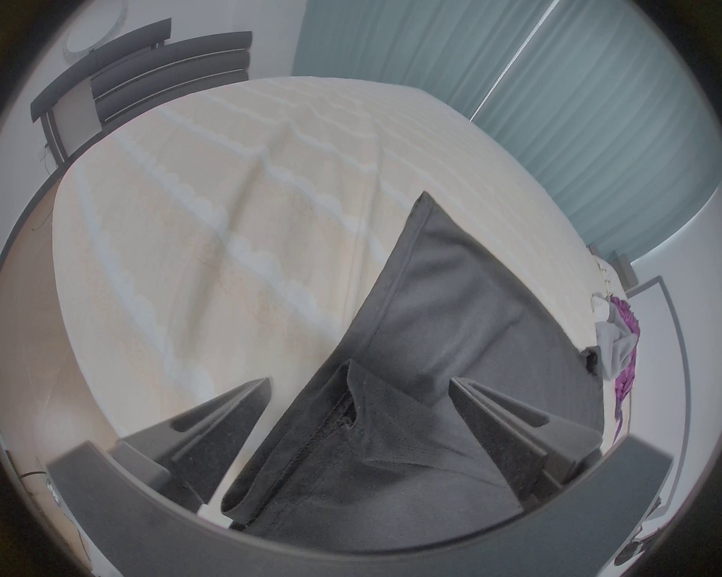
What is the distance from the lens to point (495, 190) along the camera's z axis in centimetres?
32.4

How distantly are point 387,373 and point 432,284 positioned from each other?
83 millimetres

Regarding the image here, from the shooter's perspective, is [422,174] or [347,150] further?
[422,174]

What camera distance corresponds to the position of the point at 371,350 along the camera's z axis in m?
0.115

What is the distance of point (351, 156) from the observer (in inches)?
7.80

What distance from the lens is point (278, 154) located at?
164mm

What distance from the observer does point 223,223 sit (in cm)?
11.7

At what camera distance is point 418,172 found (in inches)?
9.18

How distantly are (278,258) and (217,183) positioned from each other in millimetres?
95

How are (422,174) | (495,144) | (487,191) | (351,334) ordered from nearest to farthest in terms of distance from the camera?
(351,334) → (422,174) → (487,191) → (495,144)

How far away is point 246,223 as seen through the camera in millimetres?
124

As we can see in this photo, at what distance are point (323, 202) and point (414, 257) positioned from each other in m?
0.090

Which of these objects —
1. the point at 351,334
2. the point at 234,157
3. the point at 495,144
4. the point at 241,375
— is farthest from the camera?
the point at 495,144

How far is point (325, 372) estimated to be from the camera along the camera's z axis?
10.4 centimetres

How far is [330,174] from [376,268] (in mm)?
108

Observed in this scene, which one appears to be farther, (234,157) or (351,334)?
(234,157)

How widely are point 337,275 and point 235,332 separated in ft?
0.240

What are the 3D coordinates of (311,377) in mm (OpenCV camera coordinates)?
(-27, 50, 102)

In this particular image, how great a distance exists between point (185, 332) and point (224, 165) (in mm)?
150

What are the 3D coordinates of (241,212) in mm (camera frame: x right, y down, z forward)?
(-87, -57, 126)

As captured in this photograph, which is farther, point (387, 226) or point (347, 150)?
point (347, 150)

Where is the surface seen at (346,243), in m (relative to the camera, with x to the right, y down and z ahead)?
(-0.010, -0.035, 0.146)

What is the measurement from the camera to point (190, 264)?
0.099m
